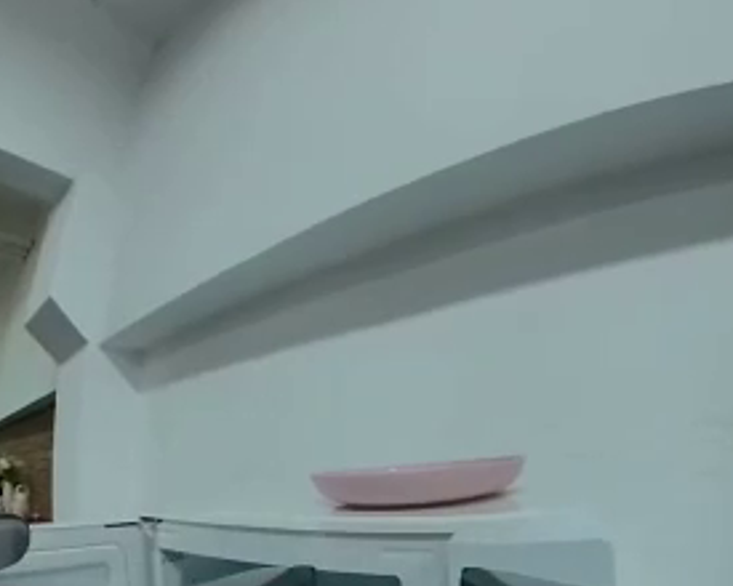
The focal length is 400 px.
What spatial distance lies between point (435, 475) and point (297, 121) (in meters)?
0.80

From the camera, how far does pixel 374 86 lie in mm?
768

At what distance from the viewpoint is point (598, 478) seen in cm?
50.3

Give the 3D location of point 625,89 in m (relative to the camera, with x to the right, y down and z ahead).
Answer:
(0.354, -0.300, 0.490)

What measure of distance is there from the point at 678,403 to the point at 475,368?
1.078 feet

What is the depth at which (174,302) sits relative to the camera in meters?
1.02

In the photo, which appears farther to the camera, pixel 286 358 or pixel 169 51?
pixel 169 51

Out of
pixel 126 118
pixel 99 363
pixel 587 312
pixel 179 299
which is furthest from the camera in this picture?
pixel 126 118

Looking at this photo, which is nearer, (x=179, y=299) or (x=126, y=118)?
(x=179, y=299)

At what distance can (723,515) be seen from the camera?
0.39 meters

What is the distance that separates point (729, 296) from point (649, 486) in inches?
12.12

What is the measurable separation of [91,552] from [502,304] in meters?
0.67

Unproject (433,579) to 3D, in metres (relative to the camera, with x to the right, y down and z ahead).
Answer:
(0.045, 0.191, 0.224)

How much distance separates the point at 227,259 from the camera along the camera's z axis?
34.80 inches

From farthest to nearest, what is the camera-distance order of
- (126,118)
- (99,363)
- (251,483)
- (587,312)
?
(126,118)
(99,363)
(251,483)
(587,312)

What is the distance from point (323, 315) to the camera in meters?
0.90

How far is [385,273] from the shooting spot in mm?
835

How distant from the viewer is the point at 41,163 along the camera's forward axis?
130.9 centimetres

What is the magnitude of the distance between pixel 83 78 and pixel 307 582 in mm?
2202

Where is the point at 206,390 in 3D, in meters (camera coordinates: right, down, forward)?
(-0.460, 0.267, 1.082)

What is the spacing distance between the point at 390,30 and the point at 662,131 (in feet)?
1.87

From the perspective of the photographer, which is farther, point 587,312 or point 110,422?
point 110,422

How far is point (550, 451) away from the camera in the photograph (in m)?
0.56
